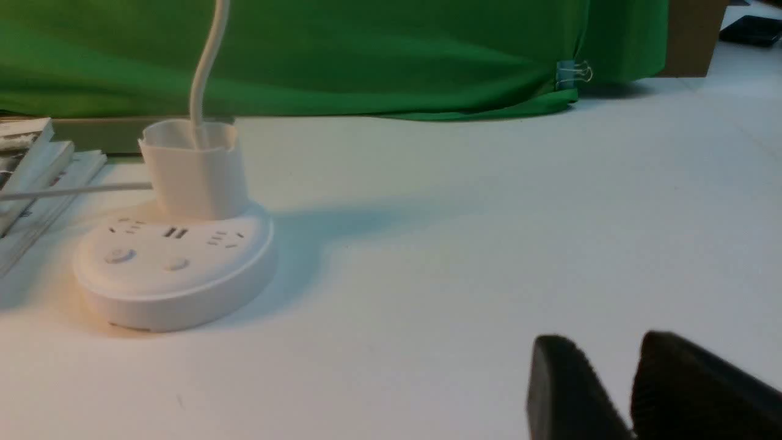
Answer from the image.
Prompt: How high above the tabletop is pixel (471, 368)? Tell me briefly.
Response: It's 0.0 cm up.

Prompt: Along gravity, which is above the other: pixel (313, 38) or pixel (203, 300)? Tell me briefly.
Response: It's pixel (313, 38).

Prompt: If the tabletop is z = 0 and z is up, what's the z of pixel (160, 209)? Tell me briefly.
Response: Its height is 3.4 cm.

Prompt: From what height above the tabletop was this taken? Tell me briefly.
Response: The camera is at 24.6 cm.

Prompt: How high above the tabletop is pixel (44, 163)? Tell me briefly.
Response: It's 3.0 cm up.

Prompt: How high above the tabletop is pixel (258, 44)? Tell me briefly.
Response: It's 8.4 cm up.

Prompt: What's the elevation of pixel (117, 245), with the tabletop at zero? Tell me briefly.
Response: Its height is 3.4 cm.

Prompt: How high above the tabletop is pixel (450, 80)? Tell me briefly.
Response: It's 3.8 cm up.

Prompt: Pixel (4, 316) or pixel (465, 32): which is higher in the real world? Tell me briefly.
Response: It's pixel (465, 32).

